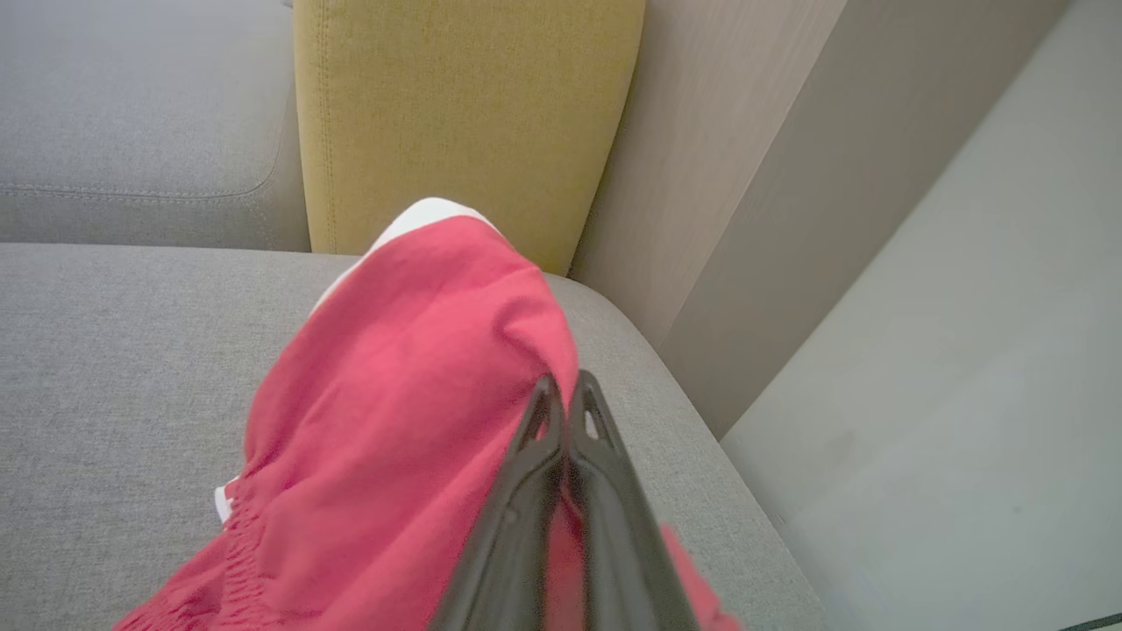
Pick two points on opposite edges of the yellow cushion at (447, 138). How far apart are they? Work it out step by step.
Physical size: about 30.5 cm
Edges: (300, 138), (614, 138)
Size in the image = 614 - 300 = 314 px
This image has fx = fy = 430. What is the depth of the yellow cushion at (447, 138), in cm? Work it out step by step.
Depth = focal length * physical size / size in the image = 430 * 30.5 / 314 = 41.8 cm
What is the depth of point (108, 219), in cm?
38.5
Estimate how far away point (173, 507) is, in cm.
17.5
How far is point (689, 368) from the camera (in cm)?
48.3
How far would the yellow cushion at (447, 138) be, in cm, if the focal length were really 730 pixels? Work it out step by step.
Depth = focal length * physical size / size in the image = 730 * 30.5 / 314 = 70.9 cm
